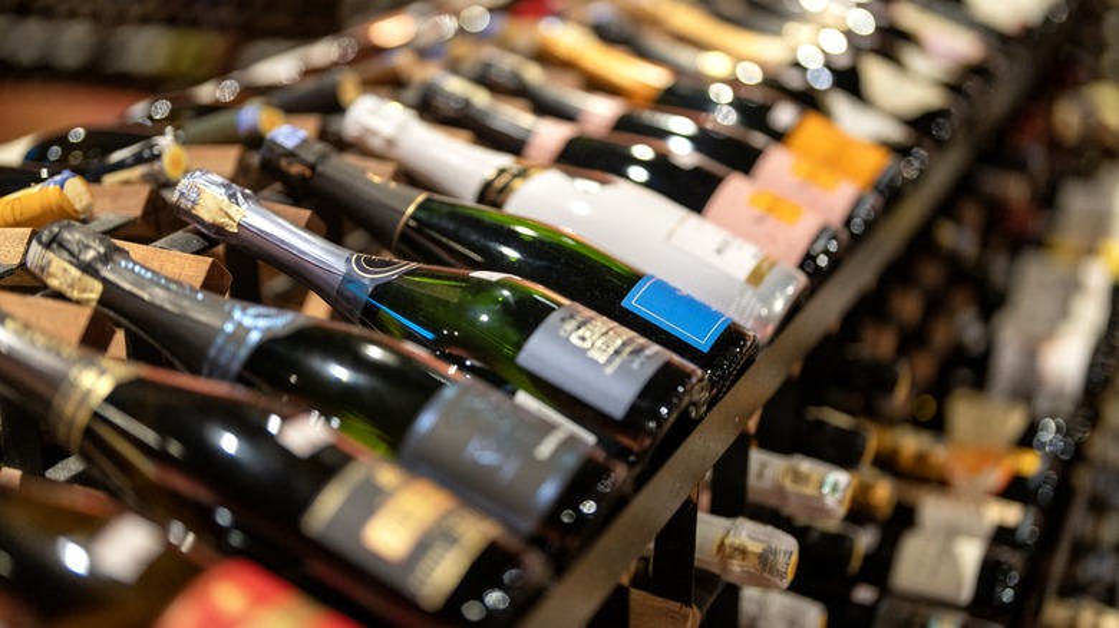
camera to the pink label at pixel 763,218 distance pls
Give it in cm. 106.7cm
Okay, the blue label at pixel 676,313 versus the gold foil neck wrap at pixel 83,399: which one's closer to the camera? the gold foil neck wrap
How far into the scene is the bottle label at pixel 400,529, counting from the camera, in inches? 26.8in
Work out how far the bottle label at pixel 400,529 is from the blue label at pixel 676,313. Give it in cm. 24.9cm
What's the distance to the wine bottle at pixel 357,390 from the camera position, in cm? 80.6cm
